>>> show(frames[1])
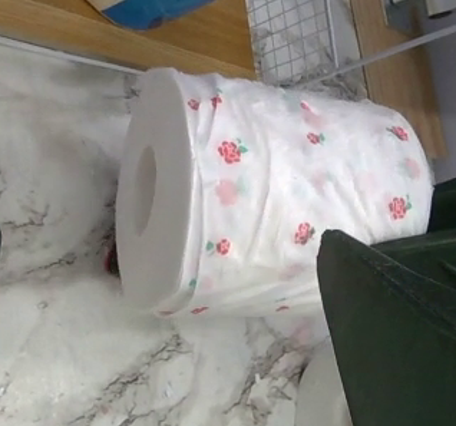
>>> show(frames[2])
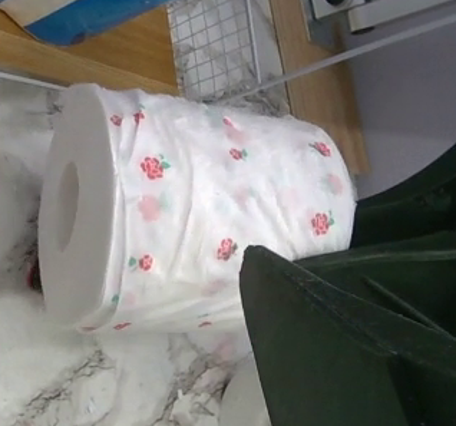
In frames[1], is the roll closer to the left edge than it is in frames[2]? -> No.
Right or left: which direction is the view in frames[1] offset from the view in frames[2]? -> Left.
